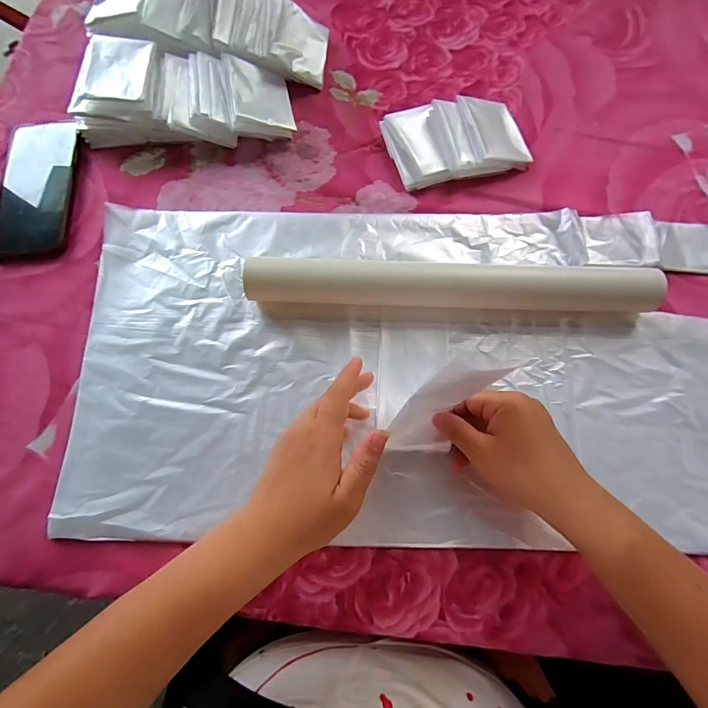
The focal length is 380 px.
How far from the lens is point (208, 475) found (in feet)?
1.045

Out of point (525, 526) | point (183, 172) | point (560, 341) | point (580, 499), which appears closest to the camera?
point (580, 499)

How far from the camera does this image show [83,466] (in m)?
0.319

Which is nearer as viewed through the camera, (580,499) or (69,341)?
(580,499)

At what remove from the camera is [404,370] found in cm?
34.0

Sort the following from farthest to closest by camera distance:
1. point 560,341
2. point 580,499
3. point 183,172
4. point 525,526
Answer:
point 183,172 > point 560,341 > point 525,526 > point 580,499

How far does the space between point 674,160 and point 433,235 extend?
0.893 feet

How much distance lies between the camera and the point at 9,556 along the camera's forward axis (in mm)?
309

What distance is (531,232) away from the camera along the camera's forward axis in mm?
374

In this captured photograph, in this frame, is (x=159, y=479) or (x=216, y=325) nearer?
(x=159, y=479)

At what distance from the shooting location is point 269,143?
40.9 centimetres

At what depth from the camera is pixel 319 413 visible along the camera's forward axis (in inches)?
10.16

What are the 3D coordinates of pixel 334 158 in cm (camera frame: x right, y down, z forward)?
(-2.1, -20.9, 40.5)

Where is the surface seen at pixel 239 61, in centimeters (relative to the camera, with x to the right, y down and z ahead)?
(-11.8, -30.3, 39.3)

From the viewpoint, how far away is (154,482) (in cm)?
31.6

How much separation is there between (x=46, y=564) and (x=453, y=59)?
0.644 meters

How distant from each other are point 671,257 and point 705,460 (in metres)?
0.188

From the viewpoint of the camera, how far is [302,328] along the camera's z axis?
0.349 metres

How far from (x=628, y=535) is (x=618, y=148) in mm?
387

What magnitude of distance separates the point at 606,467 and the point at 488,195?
10.95 inches

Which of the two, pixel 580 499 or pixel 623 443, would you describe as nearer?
pixel 580 499

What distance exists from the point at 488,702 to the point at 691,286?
397mm

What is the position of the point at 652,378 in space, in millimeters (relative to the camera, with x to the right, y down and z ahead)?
(262, 22, 333)
